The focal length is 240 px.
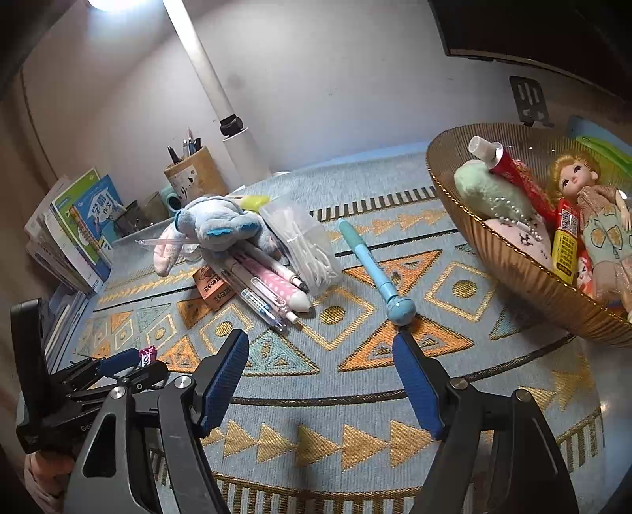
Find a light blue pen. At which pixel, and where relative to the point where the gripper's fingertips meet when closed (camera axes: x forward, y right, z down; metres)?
[371, 261], offset (0.048, 0.036, -0.043)

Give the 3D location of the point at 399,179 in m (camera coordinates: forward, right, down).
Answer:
(0.272, 0.096, -0.110)

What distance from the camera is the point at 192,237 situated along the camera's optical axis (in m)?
0.201

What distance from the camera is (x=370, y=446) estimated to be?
10.1 cm

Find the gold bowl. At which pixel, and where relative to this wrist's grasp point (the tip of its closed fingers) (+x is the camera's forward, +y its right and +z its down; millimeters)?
[513, 253], offset (-58, 73, -43)

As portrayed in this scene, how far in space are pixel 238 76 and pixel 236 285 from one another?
0.345 m

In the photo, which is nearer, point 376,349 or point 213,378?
point 213,378

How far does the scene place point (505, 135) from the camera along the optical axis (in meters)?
0.170

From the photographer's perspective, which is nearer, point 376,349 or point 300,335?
point 376,349

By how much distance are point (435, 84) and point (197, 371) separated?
453 millimetres

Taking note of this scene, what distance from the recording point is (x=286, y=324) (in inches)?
6.93

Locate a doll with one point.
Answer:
(592, 210)

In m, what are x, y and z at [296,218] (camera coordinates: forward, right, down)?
(0.175, -0.018, -0.038)

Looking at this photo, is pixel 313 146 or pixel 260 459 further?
pixel 313 146

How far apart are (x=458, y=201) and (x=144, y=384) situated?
0.259 meters

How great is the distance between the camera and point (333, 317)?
0.168 m

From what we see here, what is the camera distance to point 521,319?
0.114 meters

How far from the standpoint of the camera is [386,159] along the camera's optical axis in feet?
1.013

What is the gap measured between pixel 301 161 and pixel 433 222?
278 millimetres

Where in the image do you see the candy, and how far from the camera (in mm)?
(147, 352), 195 mm

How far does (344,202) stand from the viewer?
0.892 ft
